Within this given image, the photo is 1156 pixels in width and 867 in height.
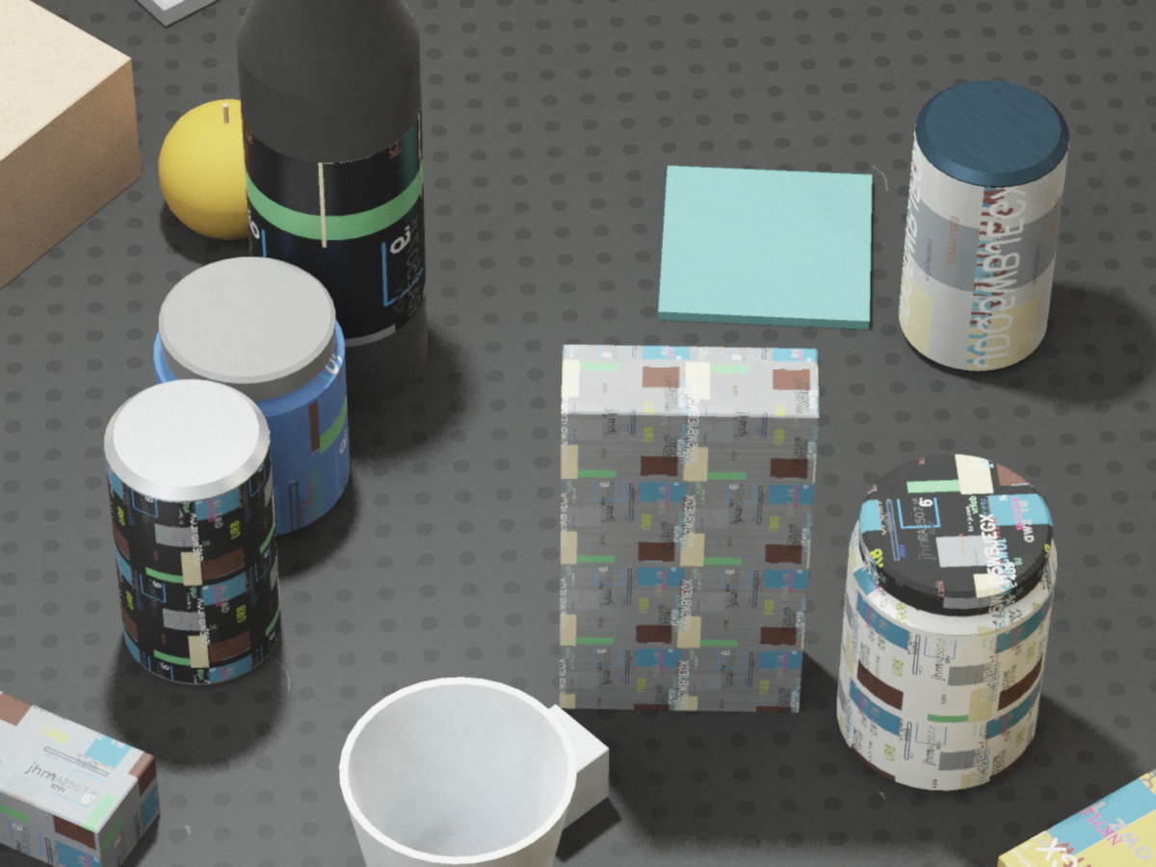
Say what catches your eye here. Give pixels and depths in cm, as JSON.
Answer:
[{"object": "can", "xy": [983, 224], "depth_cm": 189.4}]

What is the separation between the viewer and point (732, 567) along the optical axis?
5.795 feet

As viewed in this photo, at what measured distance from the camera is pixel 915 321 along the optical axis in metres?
1.958

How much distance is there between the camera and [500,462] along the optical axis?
1927 millimetres

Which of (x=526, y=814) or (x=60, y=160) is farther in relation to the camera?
(x=60, y=160)

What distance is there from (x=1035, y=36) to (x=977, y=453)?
274mm

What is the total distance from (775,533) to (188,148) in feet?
1.248

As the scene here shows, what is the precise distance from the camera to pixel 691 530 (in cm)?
175.0

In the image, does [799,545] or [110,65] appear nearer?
[799,545]

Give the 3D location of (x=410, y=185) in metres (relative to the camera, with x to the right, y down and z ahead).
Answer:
(-0.071, -0.105, 1.875)

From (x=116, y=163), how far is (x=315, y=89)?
239mm

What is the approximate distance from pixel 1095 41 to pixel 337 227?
1.443 feet

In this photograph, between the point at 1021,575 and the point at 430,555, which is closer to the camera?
the point at 1021,575

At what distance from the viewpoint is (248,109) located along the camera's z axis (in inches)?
72.53

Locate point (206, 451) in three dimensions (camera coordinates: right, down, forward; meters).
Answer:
(-0.148, 0.007, 1.765)

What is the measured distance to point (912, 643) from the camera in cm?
173.7

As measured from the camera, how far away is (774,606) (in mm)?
1783

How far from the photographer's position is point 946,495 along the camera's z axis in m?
1.750
